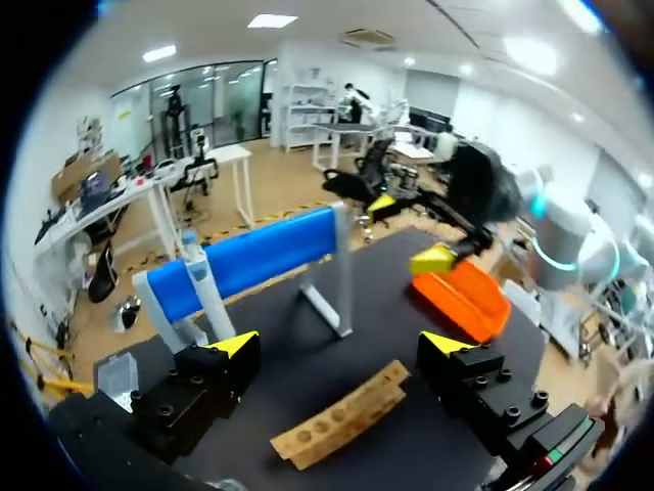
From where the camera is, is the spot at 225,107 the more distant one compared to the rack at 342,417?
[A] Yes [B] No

A

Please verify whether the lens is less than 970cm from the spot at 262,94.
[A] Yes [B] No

A

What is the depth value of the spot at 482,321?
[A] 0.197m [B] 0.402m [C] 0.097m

B

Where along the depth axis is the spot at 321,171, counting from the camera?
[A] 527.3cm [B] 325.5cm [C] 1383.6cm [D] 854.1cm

B

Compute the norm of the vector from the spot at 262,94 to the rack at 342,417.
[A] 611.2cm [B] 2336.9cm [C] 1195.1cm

A

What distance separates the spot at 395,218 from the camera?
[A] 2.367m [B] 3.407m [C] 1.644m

A

